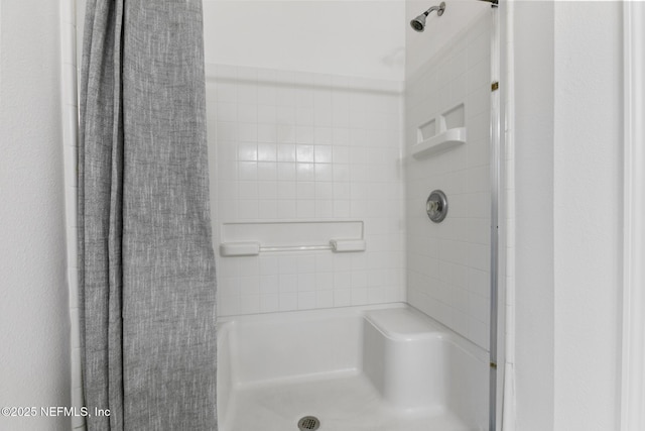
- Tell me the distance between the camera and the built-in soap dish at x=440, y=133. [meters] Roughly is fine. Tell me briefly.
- Somewhere near 1.3 meters.
